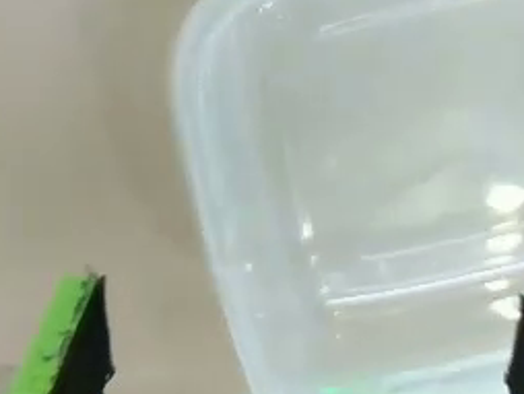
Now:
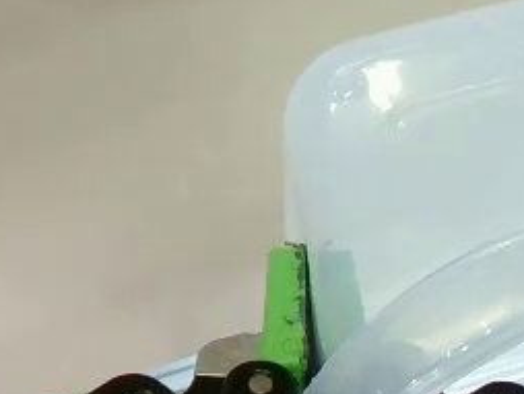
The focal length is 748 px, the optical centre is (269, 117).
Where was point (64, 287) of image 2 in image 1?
out of view
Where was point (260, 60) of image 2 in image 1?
out of view
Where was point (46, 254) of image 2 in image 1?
out of view
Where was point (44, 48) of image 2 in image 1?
out of view
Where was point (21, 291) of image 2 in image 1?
[494, 184]
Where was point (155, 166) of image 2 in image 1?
out of view
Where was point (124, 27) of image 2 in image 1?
out of view
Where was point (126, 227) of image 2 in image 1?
out of view
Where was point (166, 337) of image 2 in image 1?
out of view
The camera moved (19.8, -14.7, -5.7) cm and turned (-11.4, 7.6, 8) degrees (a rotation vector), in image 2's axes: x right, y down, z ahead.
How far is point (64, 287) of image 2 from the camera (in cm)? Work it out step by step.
Same point in image 1: out of view, so can't triangulate
Depth by eye ≈ 40.7 cm
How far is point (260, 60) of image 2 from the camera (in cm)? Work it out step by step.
Same point in image 1: out of view, so can't triangulate
Depth by eye ≈ 36.6 cm
